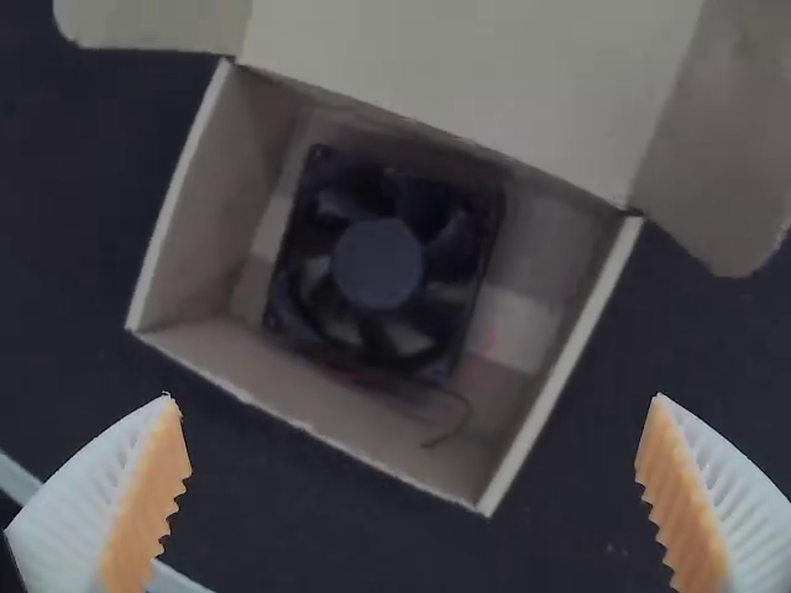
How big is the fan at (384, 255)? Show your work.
True size ≈ 9.8 cm
Endpoints: (353, 371), (407, 173)
Size in pixels = √((407 - 353)² + (371 - 173)²) = 205 px
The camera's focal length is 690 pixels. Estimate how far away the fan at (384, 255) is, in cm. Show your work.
Depth = focal length × true size / size in pixels = 690 × 9.8 / 205 = 33.0 cm
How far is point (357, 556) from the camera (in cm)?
35.8
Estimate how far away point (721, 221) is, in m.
0.164
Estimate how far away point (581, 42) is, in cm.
20.5
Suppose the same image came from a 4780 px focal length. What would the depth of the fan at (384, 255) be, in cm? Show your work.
Depth = focal length × true size / size in pixels = 4780 × 9.8 / 205 = 228.5 cm
